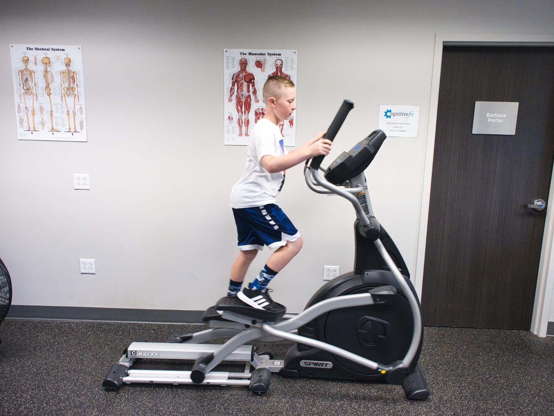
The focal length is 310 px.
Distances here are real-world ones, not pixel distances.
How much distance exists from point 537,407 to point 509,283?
90 centimetres

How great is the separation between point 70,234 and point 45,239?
19cm

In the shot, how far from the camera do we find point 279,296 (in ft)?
7.09

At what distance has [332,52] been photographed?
6.26ft

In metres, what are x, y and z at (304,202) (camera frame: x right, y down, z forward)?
(0.19, -0.04, 2.05)

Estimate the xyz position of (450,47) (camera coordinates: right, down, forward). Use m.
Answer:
(1.11, -1.03, 1.91)

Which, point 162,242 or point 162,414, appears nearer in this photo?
point 162,414

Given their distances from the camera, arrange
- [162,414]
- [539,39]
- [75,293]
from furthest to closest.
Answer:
[75,293] > [539,39] > [162,414]

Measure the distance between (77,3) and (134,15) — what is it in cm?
35

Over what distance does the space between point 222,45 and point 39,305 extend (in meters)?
2.21

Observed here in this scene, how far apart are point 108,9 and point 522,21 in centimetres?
255

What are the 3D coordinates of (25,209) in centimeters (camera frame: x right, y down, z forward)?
(-172, 1, 217)

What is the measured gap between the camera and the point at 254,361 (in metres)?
1.65

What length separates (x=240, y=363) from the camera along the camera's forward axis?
174 cm

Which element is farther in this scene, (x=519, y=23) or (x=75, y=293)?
(x=75, y=293)

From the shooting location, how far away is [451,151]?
6.56ft

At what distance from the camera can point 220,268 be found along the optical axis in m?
2.15

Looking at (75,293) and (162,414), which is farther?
(75,293)

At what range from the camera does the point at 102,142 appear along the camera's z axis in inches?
81.8

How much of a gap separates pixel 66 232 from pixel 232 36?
173cm

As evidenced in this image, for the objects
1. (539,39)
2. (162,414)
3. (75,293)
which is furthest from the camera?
(75,293)

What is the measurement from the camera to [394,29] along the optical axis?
6.11ft

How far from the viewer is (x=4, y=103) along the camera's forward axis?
2084mm
